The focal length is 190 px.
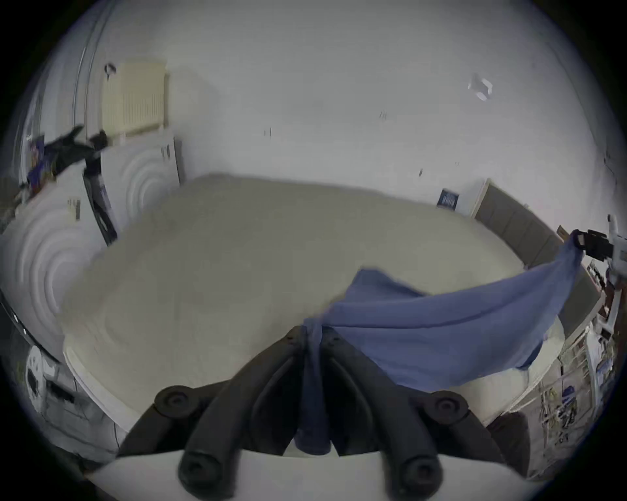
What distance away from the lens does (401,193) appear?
1.089 m

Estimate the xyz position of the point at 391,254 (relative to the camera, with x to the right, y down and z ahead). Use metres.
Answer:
(0.244, 0.009, 0.556)

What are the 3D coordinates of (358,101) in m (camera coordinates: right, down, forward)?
(0.242, -0.815, 0.777)

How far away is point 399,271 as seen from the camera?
0.494 metres

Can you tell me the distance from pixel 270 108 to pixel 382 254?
96.1cm

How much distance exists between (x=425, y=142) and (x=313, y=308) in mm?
1151

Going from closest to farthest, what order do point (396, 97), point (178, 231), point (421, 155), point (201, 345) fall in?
point (201, 345) → point (178, 231) → point (396, 97) → point (421, 155)

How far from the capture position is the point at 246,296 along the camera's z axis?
37.5 cm

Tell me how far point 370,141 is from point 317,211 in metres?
0.595

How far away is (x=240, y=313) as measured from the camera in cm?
34.1

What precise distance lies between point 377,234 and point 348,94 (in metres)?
0.795

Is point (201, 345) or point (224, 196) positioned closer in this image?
point (201, 345)

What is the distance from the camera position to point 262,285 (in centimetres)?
40.1

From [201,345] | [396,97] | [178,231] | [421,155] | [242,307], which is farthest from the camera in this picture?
[421,155]

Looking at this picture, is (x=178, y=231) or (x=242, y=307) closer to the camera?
(x=242, y=307)

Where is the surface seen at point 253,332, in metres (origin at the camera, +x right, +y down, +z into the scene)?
(-0.112, 0.152, 0.316)

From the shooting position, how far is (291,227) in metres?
0.606

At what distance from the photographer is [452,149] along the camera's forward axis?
0.864 meters

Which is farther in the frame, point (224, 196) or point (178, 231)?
point (224, 196)

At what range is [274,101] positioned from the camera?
78.9cm

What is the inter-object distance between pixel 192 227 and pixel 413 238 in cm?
81.1

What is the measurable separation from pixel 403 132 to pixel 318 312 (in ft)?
3.557

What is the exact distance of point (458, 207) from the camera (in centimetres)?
110.4
